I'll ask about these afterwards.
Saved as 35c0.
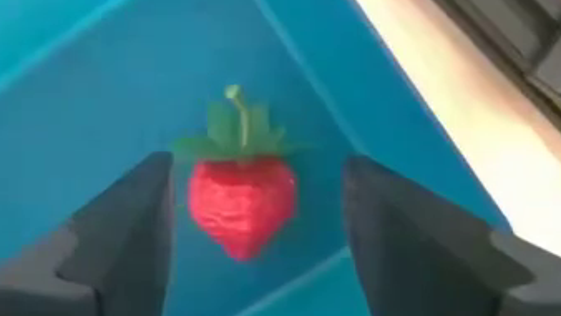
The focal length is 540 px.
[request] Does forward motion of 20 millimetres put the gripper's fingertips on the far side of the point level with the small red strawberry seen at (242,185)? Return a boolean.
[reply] False
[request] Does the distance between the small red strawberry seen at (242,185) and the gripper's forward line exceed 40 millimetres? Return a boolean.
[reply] False
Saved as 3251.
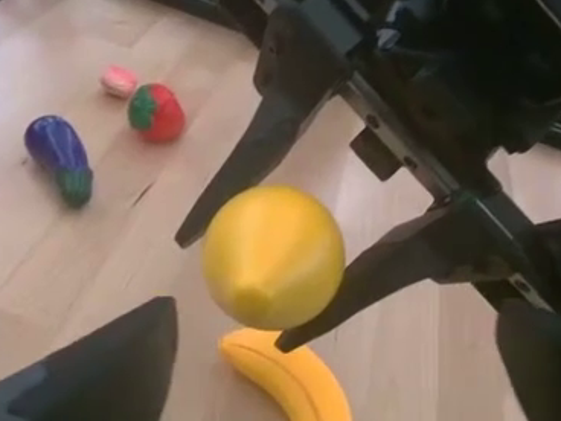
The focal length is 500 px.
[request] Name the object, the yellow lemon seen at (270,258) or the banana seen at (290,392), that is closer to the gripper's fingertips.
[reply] The yellow lemon.
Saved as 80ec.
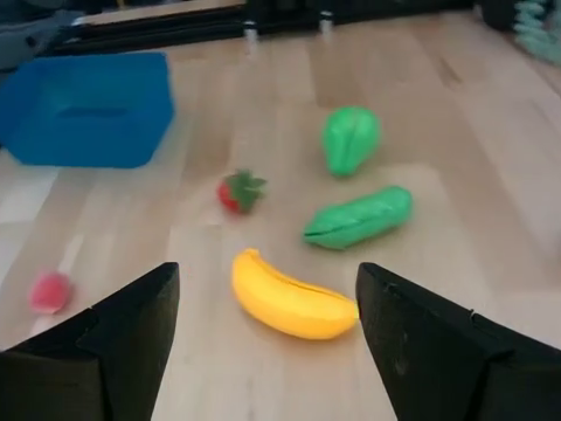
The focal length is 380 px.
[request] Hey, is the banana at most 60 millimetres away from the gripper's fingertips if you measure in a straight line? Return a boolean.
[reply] False
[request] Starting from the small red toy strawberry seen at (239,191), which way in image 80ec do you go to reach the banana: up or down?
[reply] Down.
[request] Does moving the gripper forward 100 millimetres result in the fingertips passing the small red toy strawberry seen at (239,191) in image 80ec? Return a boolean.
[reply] False
